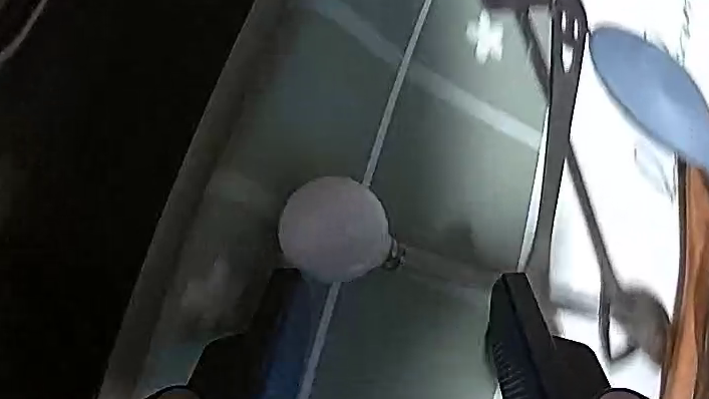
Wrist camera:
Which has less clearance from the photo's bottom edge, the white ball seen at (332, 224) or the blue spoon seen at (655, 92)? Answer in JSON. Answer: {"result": "the white ball"}
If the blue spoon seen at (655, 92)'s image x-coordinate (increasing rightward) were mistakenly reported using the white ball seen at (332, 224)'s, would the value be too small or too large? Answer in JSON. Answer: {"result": "too small"}
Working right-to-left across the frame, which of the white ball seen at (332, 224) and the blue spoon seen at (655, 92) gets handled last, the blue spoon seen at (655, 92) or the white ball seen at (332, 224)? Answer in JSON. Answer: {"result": "the white ball"}
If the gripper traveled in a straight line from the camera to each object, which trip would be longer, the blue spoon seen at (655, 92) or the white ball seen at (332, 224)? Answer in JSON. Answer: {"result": "the blue spoon"}
